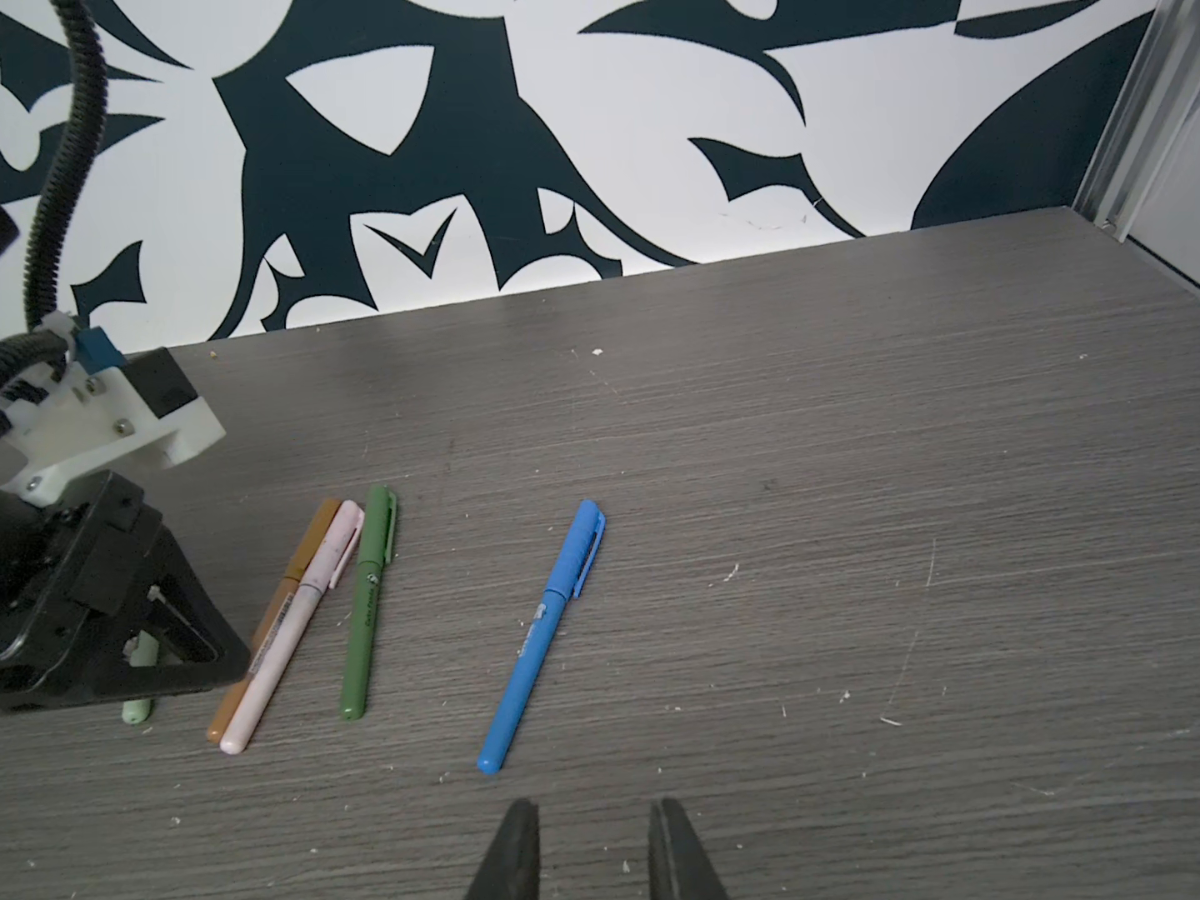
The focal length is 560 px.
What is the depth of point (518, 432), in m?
0.379
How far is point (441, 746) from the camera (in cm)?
24.6
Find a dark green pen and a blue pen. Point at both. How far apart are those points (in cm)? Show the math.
Dark green pen: at (375, 553), depth ≈ 31.3 cm
Blue pen: at (586, 532), depth ≈ 29.8 cm
Offset across the image ≈ 11.8 cm
Depth offset = 31.3 - 29.8 = 1.5 cm
Distance = √(offset across the image² + depth offset²) = √(11.8² + 1.5²) = 11.9 cm
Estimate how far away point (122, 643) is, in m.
0.209
